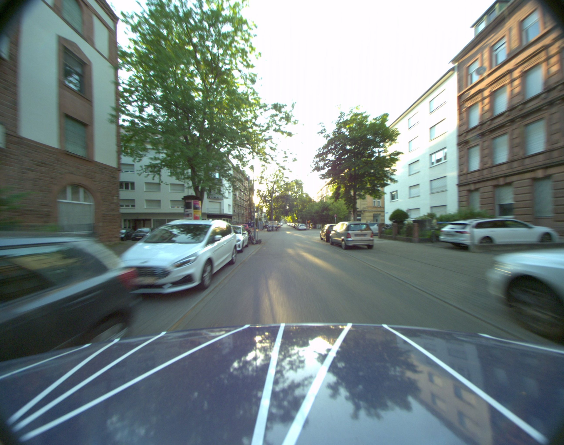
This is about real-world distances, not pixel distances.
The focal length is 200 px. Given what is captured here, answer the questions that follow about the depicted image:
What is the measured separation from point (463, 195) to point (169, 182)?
37.5 metres

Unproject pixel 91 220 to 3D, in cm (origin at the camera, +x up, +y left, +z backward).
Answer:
(26, 1176, -1213)

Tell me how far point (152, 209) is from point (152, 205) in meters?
0.69

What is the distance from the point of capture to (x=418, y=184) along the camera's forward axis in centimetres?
2257

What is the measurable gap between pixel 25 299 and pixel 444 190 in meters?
25.1

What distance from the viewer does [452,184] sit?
59.1 ft

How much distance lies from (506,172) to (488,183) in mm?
1308

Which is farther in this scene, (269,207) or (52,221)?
(269,207)

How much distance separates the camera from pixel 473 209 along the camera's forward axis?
1417cm

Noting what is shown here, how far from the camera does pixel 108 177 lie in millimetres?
13076

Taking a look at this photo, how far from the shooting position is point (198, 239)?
23.2 ft

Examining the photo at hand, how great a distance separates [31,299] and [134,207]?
36.8 m

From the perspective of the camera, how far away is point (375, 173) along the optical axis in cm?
1445

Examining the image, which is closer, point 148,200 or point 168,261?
point 168,261

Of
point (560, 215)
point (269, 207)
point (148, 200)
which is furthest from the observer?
point (269, 207)

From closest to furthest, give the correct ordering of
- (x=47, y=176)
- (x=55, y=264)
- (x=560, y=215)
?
(x=55, y=264) → (x=47, y=176) → (x=560, y=215)

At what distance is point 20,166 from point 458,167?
28.4 meters

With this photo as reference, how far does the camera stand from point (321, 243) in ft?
53.4

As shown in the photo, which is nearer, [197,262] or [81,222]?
[197,262]

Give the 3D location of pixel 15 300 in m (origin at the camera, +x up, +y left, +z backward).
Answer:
(-0.58, 2.05, -1.52)

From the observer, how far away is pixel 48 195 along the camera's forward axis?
9.76 metres

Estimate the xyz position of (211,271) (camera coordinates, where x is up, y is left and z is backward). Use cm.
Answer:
(-118, 181, -501)

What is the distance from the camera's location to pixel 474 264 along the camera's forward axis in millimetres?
7167
